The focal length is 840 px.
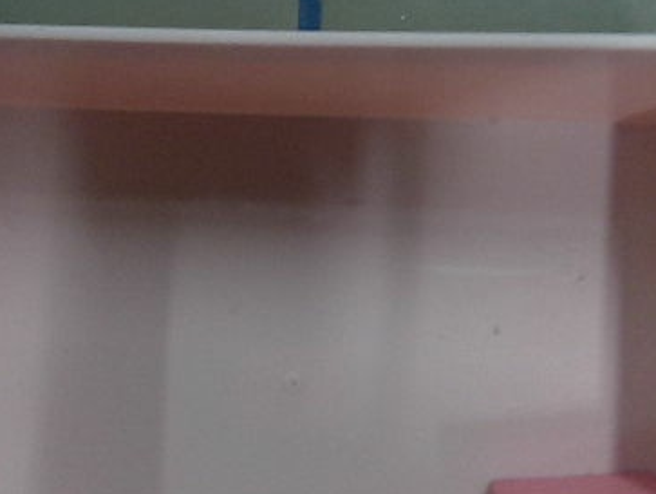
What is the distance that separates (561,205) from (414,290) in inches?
2.70

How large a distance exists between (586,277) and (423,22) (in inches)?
4.88

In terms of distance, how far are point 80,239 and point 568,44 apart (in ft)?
0.730

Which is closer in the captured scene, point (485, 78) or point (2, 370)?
point (485, 78)

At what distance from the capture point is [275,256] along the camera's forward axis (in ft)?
1.153

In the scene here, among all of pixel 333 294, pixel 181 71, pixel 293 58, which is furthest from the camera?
pixel 333 294

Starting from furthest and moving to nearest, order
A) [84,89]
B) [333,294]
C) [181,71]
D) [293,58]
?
1. [333,294]
2. [84,89]
3. [181,71]
4. [293,58]

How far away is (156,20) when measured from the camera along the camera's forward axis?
0.358 metres

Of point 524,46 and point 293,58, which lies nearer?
point 524,46

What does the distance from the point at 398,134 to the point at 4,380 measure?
20.0 cm

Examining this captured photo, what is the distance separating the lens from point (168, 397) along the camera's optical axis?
0.358m

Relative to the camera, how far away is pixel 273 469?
13.89 inches

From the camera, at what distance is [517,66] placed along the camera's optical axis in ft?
0.848

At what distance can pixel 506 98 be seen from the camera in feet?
0.991

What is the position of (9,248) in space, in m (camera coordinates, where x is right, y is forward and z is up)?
(-0.139, 0.365, -0.001)

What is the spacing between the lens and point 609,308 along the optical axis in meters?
0.336

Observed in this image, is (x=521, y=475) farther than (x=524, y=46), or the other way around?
(x=521, y=475)

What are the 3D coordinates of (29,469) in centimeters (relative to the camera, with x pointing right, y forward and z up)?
(-12.8, 36.6, -9.5)

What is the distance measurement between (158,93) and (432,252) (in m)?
0.127

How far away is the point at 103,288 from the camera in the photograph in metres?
0.361

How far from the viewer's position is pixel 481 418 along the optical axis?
343mm

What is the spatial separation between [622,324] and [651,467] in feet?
0.187

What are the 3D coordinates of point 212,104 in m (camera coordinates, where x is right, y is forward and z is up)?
(-0.047, 0.337, 0.058)
